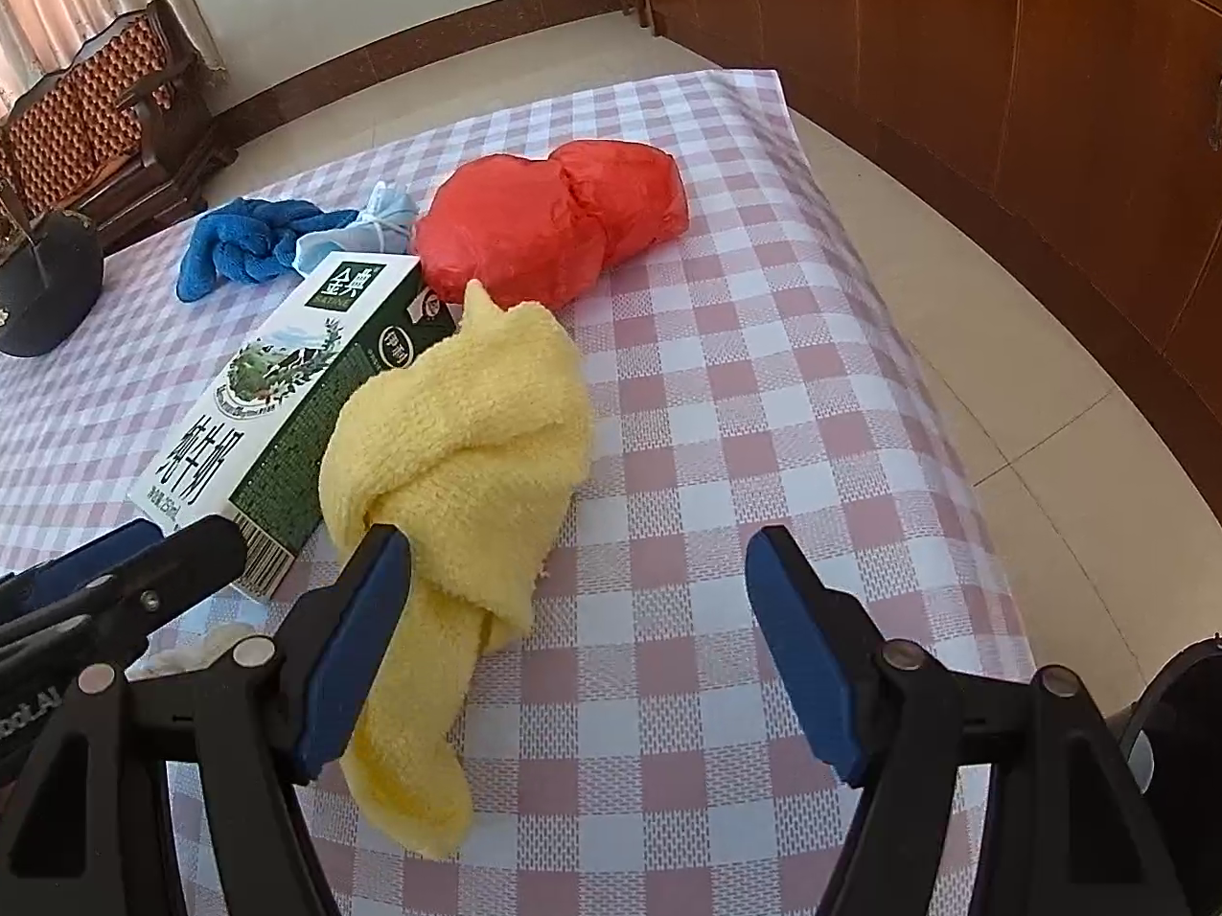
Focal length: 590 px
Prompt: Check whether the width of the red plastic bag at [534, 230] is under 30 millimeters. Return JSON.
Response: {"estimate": false}

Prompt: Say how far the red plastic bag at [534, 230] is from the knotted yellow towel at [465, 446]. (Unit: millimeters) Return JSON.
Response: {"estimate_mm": 90}

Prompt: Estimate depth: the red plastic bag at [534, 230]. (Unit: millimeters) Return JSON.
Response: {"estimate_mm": 192}

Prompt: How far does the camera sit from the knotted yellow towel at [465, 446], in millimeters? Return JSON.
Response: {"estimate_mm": 130}

